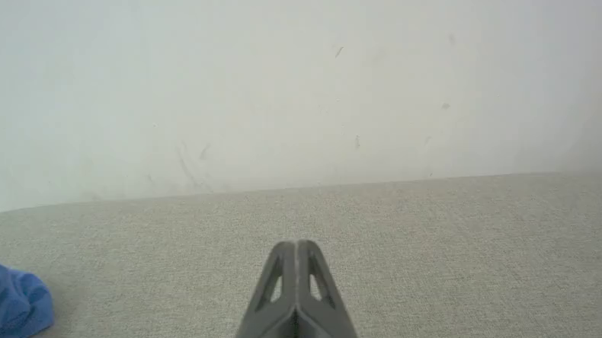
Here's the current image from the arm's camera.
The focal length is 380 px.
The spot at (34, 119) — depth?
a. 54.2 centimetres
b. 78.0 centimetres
a

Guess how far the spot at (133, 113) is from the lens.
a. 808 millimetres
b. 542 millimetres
b

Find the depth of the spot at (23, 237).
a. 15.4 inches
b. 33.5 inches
a

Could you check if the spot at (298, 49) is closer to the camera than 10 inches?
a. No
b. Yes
a

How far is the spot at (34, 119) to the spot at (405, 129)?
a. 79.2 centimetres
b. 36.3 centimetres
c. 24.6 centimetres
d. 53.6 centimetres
d

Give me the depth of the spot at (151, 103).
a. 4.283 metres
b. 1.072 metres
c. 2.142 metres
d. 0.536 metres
d

